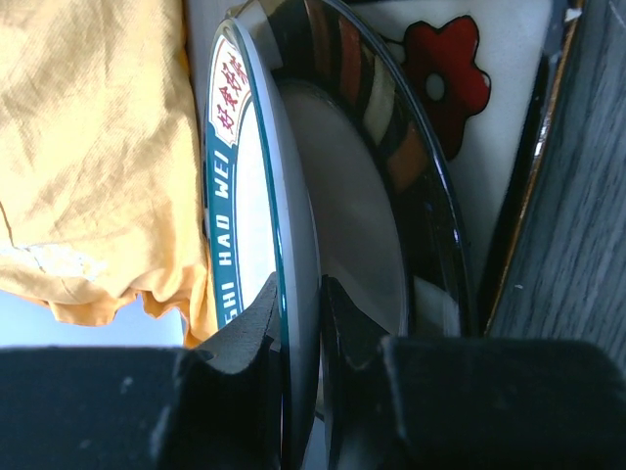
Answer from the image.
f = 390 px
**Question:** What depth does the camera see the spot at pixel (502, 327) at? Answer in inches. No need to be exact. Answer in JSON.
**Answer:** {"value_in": 5}

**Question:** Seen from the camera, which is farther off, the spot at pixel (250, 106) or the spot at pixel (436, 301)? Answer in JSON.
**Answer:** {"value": "spot at pixel (250, 106)"}

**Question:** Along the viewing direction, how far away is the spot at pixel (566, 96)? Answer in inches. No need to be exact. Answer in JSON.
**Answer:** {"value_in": 4}

